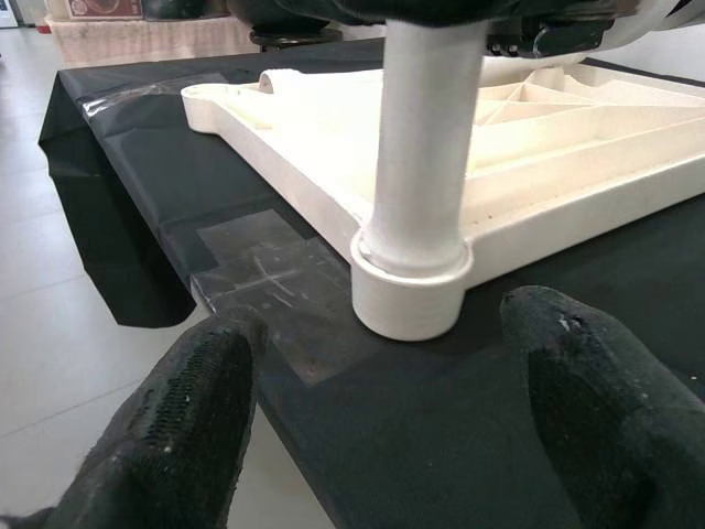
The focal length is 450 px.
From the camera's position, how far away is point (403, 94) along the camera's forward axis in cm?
15.4

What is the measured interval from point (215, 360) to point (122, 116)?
49.4 centimetres

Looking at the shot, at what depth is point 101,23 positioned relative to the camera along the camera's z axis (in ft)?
3.410

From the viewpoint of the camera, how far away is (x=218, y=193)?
14.09 inches

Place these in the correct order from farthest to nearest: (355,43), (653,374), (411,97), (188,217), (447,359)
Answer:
(355,43) > (188,217) > (447,359) > (411,97) > (653,374)

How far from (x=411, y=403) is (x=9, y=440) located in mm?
997

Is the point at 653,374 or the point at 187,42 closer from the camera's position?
the point at 653,374

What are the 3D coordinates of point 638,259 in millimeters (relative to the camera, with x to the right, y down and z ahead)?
(173, -4, 277)

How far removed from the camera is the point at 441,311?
0.210 meters

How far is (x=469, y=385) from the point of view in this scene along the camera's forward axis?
0.202 metres

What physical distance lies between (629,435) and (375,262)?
0.484ft

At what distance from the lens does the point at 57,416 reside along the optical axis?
2.934ft

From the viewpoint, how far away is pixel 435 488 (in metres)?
0.164

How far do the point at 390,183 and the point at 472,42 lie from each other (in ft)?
0.187

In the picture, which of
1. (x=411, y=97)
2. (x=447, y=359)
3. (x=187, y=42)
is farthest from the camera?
(x=187, y=42)

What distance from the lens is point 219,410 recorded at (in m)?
0.073

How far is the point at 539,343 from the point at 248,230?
25.8 cm

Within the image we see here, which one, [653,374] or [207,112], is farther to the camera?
[207,112]

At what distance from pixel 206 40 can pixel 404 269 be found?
1198 millimetres

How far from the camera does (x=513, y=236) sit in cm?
23.2

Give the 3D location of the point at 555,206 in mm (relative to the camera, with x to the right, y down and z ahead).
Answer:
(105, -32, 238)

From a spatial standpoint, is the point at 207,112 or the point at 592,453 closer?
the point at 592,453

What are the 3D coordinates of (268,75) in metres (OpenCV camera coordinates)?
(-0.075, -0.158, 0.368)
